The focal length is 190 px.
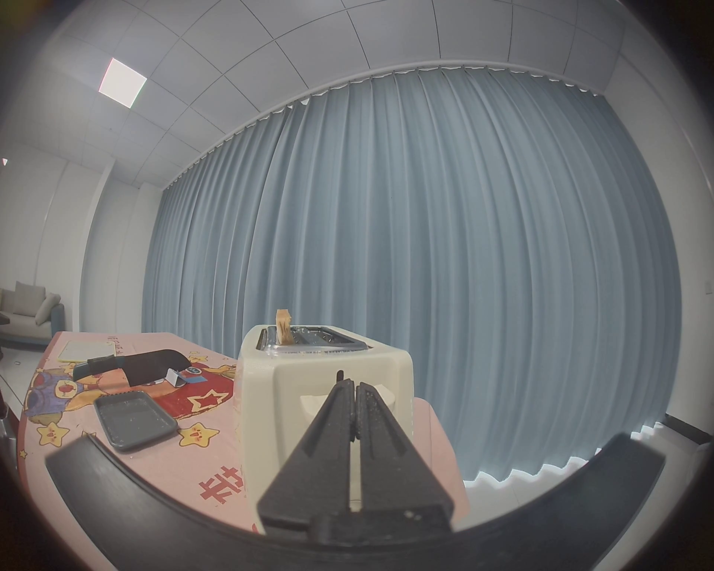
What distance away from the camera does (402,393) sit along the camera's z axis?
0.12 m

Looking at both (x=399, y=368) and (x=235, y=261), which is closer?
(x=399, y=368)

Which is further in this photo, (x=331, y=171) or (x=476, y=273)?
(x=331, y=171)

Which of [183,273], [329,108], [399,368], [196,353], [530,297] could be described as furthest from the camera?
[183,273]

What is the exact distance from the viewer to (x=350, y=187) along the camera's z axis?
42.01 inches

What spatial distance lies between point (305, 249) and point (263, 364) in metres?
1.04

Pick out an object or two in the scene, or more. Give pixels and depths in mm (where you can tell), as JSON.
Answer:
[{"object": "bread", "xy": [284, 327], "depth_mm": 151}, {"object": "toaster", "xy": [298, 400]}]

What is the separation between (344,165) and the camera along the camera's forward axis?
1.07m

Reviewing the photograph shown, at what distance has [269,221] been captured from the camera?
48.08 inches

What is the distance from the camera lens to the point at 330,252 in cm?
102.0

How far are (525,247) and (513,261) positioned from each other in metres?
0.10

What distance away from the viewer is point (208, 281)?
142.1 centimetres

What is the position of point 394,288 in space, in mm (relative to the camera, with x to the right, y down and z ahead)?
(180, 14, 918)

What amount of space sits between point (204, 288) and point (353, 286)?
1.40m

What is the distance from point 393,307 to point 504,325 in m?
0.52

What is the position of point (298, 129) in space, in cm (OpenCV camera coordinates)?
(-48.7, -129.8, 130.4)

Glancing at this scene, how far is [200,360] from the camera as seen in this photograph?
1.545ft

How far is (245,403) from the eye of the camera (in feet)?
0.28
